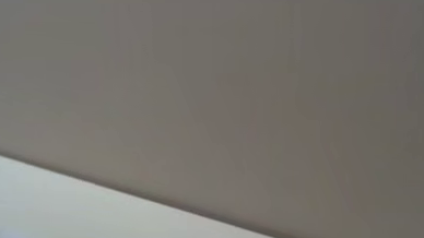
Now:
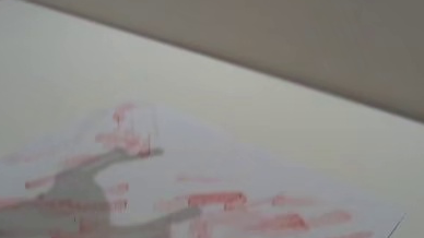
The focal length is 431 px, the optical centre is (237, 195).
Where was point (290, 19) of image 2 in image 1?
[128, 142]
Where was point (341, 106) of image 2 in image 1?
[177, 216]
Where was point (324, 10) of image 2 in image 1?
[155, 136]
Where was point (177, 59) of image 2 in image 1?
[27, 177]
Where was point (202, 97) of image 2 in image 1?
[49, 217]
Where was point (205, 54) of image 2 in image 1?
[56, 169]
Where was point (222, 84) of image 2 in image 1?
[70, 201]
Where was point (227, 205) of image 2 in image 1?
out of view
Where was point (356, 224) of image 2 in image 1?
out of view
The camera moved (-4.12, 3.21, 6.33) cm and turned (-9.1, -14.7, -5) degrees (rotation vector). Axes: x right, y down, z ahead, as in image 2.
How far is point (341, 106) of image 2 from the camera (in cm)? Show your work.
In image 1: (177, 216)
Lens distortion: small
Without the rotation = (177, 216) rotated by (9.1, 14.7, 5) degrees = (290, 147)
Shift in x = 290 - 341 = -51 px
Pixels from centre = 290 - 237 = 53 px
Depth = (focal length * move right - pixels from centre * move ahead) / shift = (431 * (-4.12) - 53 * 6.33) / (-51) = (-1775.72 - 335.49) / (-51) = -2111.21 / (-51) = 41.4 cm
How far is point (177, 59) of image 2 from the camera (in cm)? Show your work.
In image 1: (27, 177)
Lens distortion: small
Without the rotation = (27, 177) rotated by (9.1, 14.7, 5) degrees = (153, 99)
Shift in y = 99 - 59 = 40 px
Pixels from centre = 99 - 195 = -96 px
Depth = (focal length * move down - pixels from centre * move ahead) / shift = (431 * 3.21 - (-96) * 6.33) / 40 = (1383.51 - (-607.68)) / 40 = 1991.19 / 40 = 49.8 cm
